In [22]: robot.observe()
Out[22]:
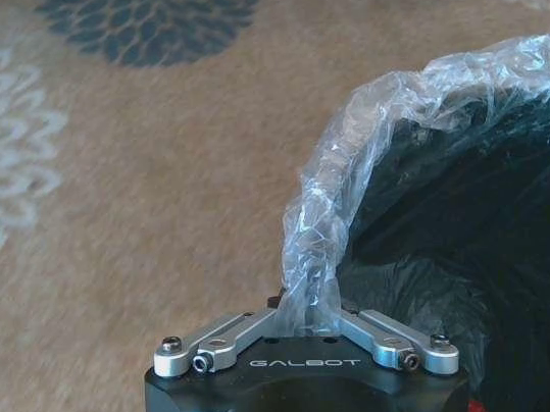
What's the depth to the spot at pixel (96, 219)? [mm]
508 millimetres
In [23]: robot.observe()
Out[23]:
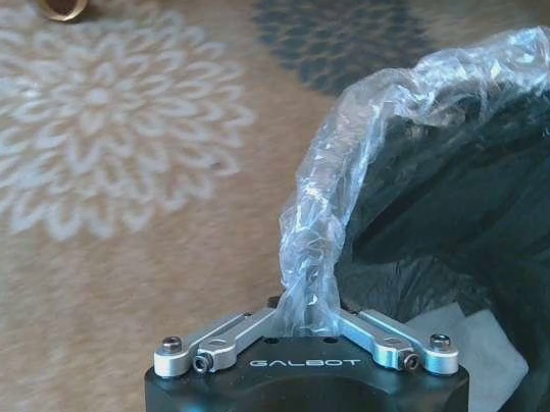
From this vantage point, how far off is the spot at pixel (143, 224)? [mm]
510 millimetres
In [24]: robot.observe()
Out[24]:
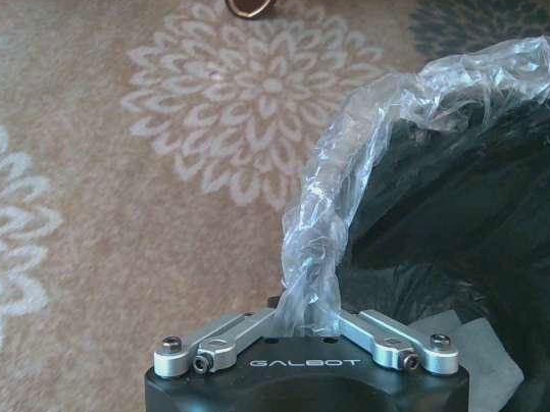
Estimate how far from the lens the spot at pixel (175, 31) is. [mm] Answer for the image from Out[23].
677 millimetres
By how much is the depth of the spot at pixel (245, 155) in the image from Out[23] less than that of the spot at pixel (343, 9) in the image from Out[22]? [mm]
153 millimetres
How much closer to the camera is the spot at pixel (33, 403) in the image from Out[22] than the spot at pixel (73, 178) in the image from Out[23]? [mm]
105 millimetres
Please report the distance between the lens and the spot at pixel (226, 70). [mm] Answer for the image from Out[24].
651 millimetres
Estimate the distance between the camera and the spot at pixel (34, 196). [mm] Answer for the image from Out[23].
495 millimetres
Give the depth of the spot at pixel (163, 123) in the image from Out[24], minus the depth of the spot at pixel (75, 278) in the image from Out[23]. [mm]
125 millimetres
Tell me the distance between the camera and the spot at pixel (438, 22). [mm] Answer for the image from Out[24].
791 millimetres
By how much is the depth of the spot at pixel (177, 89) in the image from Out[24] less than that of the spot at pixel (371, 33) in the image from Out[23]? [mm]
176 millimetres
